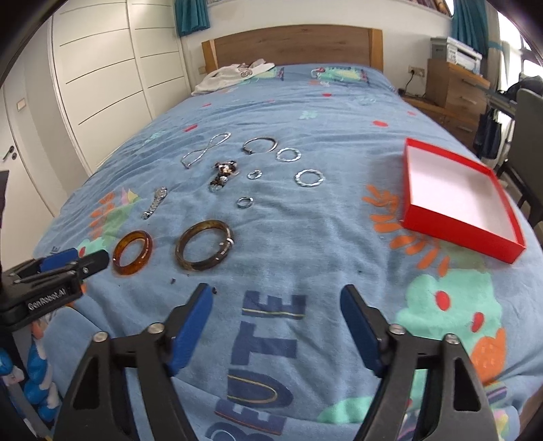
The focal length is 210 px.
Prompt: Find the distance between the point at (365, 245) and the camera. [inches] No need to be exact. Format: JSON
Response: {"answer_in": 8}

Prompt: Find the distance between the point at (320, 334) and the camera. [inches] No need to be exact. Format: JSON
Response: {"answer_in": 6}

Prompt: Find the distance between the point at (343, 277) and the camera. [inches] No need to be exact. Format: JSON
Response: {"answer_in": 8}

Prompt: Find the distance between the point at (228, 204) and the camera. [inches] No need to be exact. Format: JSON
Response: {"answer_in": 11}

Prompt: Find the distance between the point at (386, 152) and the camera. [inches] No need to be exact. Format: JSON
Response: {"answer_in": 14}

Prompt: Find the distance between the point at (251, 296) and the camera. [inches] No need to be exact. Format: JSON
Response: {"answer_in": 8}

